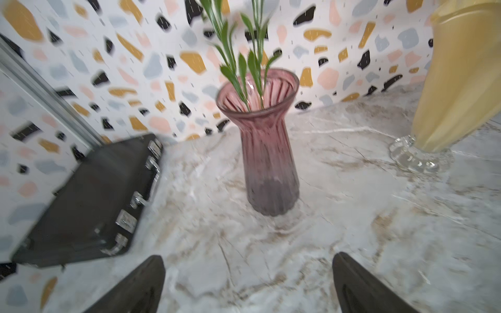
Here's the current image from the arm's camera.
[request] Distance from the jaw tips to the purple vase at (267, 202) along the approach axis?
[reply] Around 0.177 m forward.
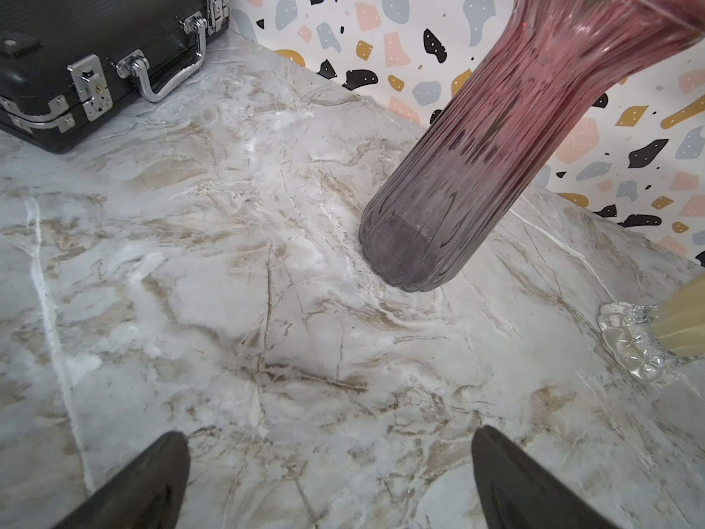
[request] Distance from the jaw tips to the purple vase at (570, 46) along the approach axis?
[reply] Around 0.104 m forward.
